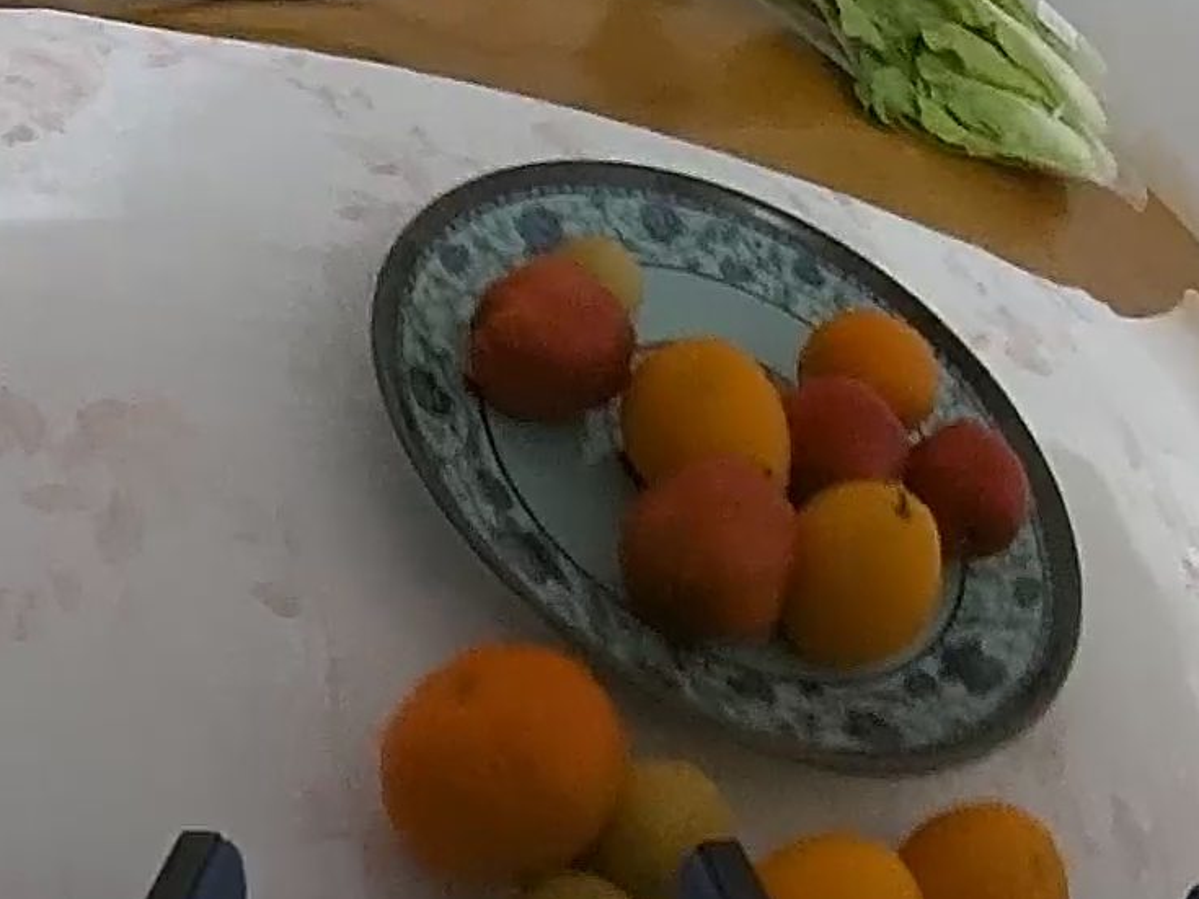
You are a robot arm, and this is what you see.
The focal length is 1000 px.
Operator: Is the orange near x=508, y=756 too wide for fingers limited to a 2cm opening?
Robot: Yep
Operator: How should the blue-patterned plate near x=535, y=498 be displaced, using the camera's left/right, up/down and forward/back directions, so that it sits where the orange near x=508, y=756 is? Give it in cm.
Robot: Left: 0.9cm, down: 4.0cm, back: 5.7cm
